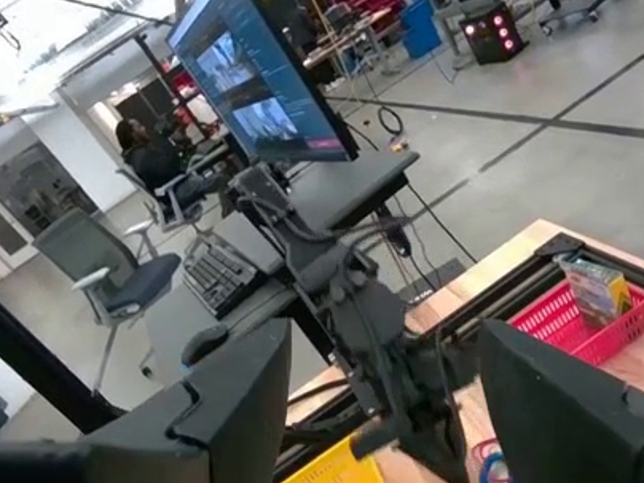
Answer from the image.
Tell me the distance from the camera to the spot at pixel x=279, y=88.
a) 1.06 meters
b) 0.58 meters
a
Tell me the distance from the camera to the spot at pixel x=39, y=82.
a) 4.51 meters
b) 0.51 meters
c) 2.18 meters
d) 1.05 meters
a
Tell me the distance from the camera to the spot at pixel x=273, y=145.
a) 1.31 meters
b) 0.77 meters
a
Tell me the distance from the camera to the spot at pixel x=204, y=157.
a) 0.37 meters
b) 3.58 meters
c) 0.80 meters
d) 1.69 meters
b
